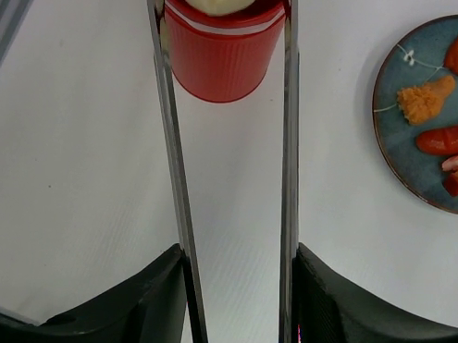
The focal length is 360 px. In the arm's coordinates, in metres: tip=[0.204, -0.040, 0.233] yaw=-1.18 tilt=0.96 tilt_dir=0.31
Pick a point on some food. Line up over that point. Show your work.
Food: pixel (421, 103)
Where the gripper would land: (219, 243)
Gap right in the picture: about 0.196 m
Gap up in the picture: about 0.134 m
Picture right, in the arm's axes = (cos(yaw), sin(yaw)) = (cos(-1.18), sin(-1.18)) = (0.381, -0.925)
Picture up, in the arm's axes = (-sin(yaw), cos(yaw)) = (0.925, 0.381)
Move = gap right * picture right + gap up * picture up = 0.196 * (0.381, -0.925) + 0.134 * (0.925, 0.381) = (0.199, -0.130) m
Target = tip + move = (0.204, -0.040) + (0.199, -0.130) = (0.403, -0.170) m
Length of the move = sqrt(0.199^2 + (-0.130)^2) = 0.238 m
Lined up before moving (within 0.02 m)? 0.238 >= 0.02, so no
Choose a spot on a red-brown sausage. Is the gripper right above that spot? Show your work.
Red-brown sausage: pixel (456, 140)
Where the gripper would land: (219, 243)
Gap right in the picture: about 0.235 m
Gap up in the picture: about 0.101 m
Picture right, in the arm's axes = (cos(yaw), sin(yaw)) = (cos(-1.18), sin(-1.18)) = (0.381, -0.925)
Picture up, in the arm's axes = (-sin(yaw), cos(yaw)) = (0.925, 0.381)
Move = gap right * picture right + gap up * picture up = 0.235 * (0.381, -0.925) + 0.101 * (0.925, 0.381) = (0.183, -0.179) m
Target = tip + move = (0.204, -0.040) + (0.183, -0.179) = (0.387, -0.219) m
Length of the move = sqrt(0.183^2 + (-0.179)^2) = 0.256 m
Lined up (within 0.02 m)? 0.256 >= 0.02, so no
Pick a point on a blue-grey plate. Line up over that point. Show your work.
Blue-grey plate: pixel (414, 61)
Where the gripper would land: (219, 243)
Gap right in the picture: about 0.207 m
Gap up in the picture: about 0.190 m
Picture right, in the arm's axes = (cos(yaw), sin(yaw)) = (cos(-1.18), sin(-1.18)) = (0.381, -0.925)
Picture up, in the arm's axes = (-sin(yaw), cos(yaw)) = (0.925, 0.381)
Move = gap right * picture right + gap up * picture up = 0.207 * (0.381, -0.925) + 0.190 * (0.925, 0.381) = (0.255, -0.119) m
Target = tip + move = (0.204, -0.040) + (0.255, -0.119) = (0.459, -0.159) m
Length of the move = sqrt(0.255^2 + (-0.119)^2) = 0.281 m
Lined up before moving (within 0.02 m)? 0.281 >= 0.02, so no
